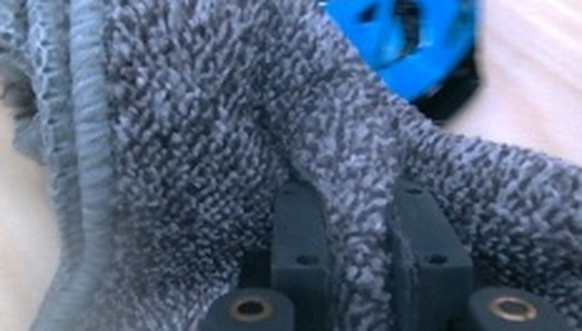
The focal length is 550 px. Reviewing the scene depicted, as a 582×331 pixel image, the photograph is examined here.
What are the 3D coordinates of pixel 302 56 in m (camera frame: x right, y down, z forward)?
(0.002, -0.019, 0.094)

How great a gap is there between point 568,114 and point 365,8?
0.185ft

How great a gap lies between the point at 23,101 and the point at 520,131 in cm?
13.0

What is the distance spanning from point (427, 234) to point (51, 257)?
95 mm

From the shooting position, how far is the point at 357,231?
0.278 feet

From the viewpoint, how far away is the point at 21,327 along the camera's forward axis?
0.406 feet

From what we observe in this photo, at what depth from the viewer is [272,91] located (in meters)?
0.09

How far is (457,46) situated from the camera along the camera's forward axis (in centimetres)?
12.2

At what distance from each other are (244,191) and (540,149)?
0.08 metres

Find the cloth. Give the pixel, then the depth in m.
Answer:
(209, 116), 0.091 m

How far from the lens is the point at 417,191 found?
0.297 feet

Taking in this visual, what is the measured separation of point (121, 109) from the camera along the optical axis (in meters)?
0.08

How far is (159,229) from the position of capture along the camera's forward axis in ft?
0.30

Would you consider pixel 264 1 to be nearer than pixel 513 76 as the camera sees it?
Yes

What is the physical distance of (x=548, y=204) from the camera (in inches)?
3.25

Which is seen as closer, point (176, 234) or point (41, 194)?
point (176, 234)

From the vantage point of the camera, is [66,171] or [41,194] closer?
[66,171]

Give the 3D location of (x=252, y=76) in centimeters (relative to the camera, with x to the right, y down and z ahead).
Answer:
(-0.7, -1.5, 9.3)
